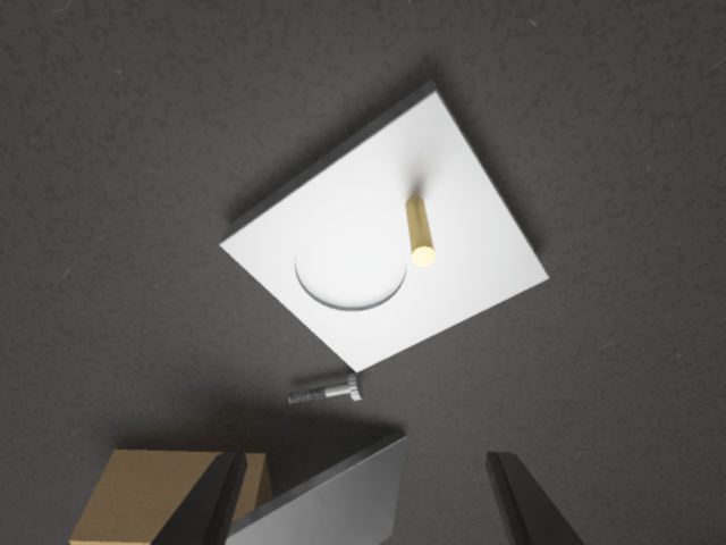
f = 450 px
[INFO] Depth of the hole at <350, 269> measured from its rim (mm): 3 millimetres
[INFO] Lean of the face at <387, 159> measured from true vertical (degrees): 90°
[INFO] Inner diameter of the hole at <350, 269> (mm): 46 millimetres
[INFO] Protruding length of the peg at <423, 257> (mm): 34 millimetres
